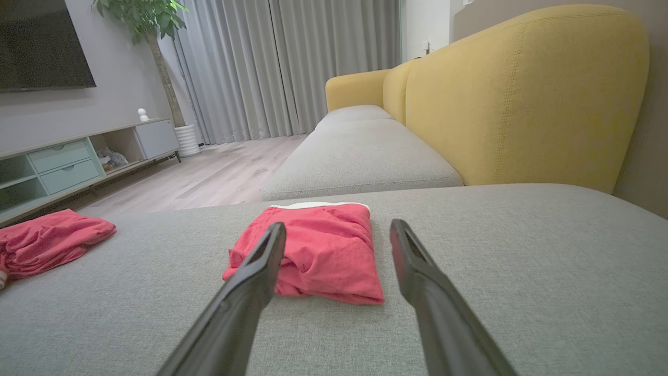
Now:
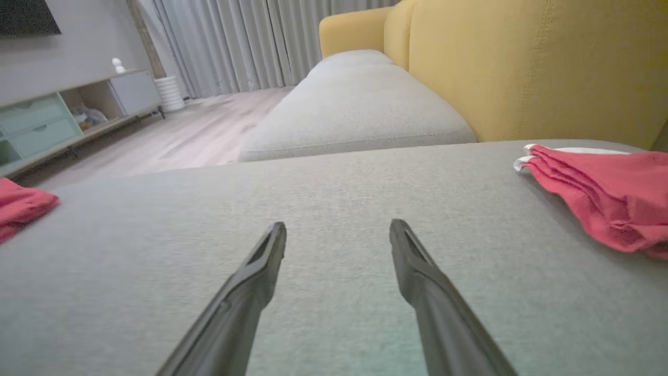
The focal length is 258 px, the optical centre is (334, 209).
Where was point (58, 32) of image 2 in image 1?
[94, 85]
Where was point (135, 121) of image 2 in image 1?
[153, 164]
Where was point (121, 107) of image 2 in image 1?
[142, 151]
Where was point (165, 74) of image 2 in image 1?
[184, 123]
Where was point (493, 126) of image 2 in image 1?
[476, 173]
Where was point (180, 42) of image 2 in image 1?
[199, 96]
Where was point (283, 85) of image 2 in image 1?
[291, 134]
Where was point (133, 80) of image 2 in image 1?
[156, 127]
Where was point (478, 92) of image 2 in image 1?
[462, 145]
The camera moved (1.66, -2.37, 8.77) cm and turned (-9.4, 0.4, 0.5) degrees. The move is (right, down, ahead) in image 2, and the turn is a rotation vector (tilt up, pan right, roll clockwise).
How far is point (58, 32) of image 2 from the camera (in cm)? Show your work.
Same point in image 1: (94, 85)
Lens distortion: too large to triangulate
Depth by eye: about 192.7 cm
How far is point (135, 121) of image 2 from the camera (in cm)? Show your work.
Same point in image 1: (153, 164)
Lens distortion: small
Corrected for the turn = (153, 164) rotated by (9.4, -0.4, -0.5) degrees = (142, 120)
Parallax in x = 142 - 135 = 7 px, too small to triangulate
Depth by eye: about 280.3 cm
